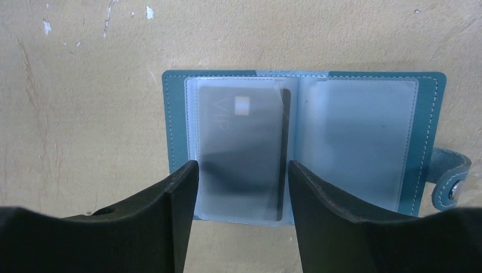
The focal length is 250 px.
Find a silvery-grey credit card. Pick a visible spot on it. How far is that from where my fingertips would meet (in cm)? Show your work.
Where the fingertips would meet: pixel (243, 165), depth ≈ 15.0 cm
Silvery-grey credit card: pixel (243, 115), depth ≈ 14.4 cm
Ahead = object depth − fingertip depth = 14.4 − 15.0 = -0.6 cm
Right of the fingertips ≈ 0.0 cm
Down from the fingertips ≈ -3.0 cm
Distance = √(ahead² + right² + down²) = √((-0.6)² + 0.0² + (-3.0)²) = 3.1 cm
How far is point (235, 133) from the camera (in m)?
0.15
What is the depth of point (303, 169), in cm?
12.6
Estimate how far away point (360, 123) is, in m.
0.14
